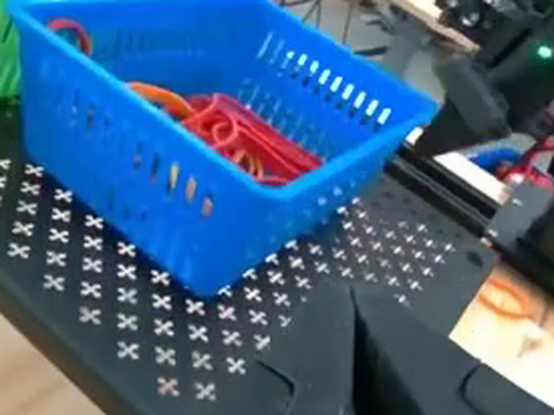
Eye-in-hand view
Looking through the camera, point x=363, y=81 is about 0.306 metres away.
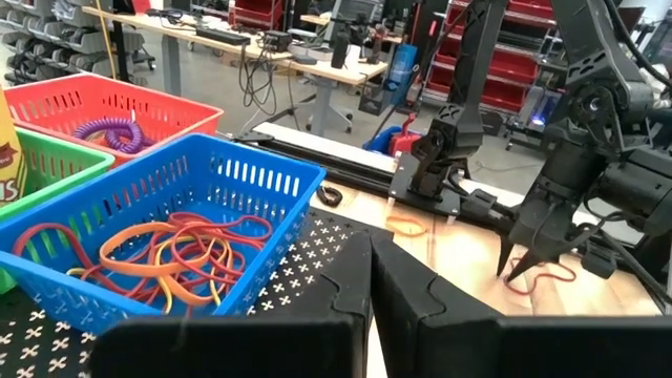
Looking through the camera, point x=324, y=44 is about 2.202 metres away.
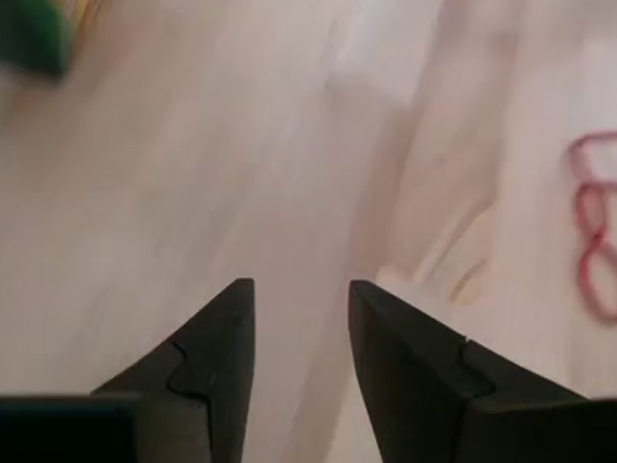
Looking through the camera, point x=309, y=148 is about 0.186 metres away.
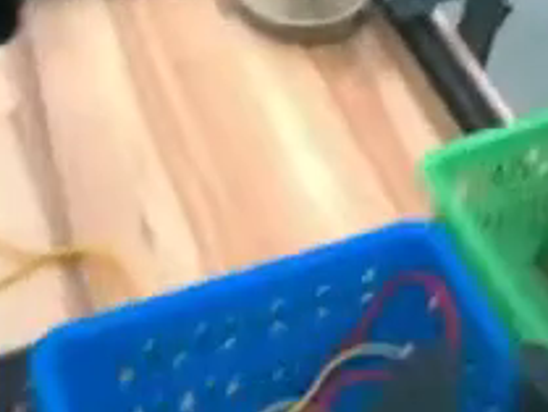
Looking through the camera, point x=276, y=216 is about 0.485 metres away.
